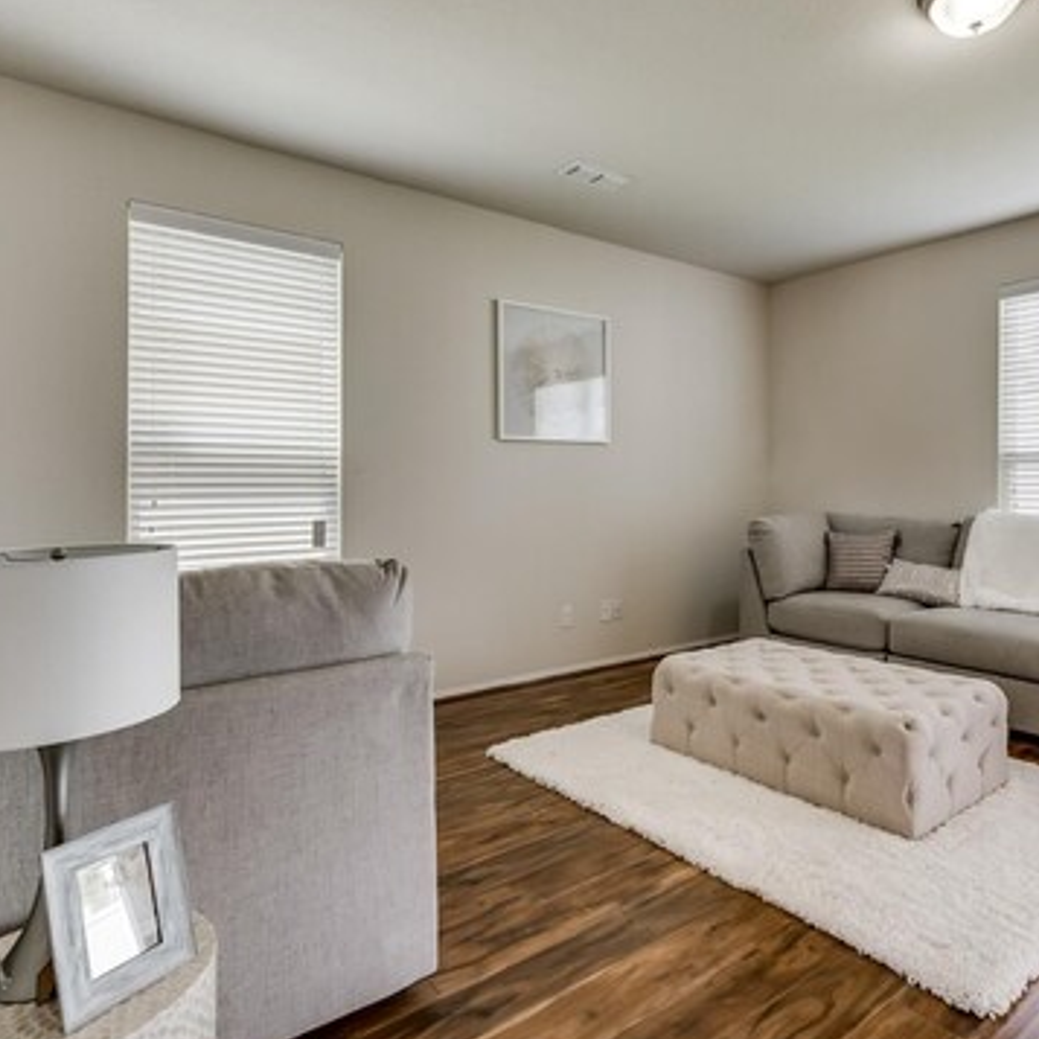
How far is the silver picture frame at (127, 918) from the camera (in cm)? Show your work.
Edges: (169, 803), (65, 1033)
Actual span ~ 36.1 cm
Span in pixels = sqrt((169 - 65)**2 + (1033 - 803)**2) = 252 px
Focal length ~ 750 px
Distance from the camera = focal length * actual span / span in pixels = 750 * 36.1 / 252 = 107.4 cm
